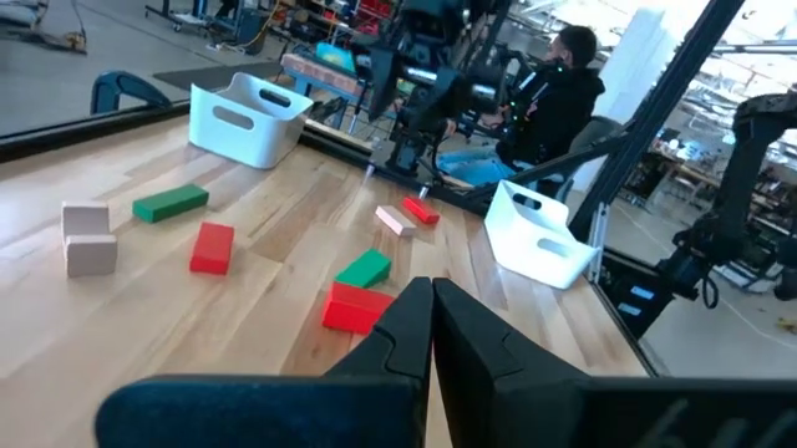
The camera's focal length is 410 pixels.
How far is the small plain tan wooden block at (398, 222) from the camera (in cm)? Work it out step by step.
Real size ≈ 6.4 cm
Endpoints: (379, 206), (411, 234)
Size in the image = √((411 - 379)² + (234 - 206)²) = 43 px
Distance = focal length × real size / size in the image = 410 × 6.4 / 43 = 61.0 cm
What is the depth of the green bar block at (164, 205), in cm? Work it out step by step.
Real size ≈ 7.6 cm
Endpoints: (133, 215), (207, 192)
Size in the image = √((207 - 133)² + (215 - 192)²) = 77 px
Distance = focal length × real size / size in the image = 410 × 7.6 / 77 = 40.5 cm
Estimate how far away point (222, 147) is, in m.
0.570
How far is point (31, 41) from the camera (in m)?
3.178
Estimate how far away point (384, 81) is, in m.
0.441
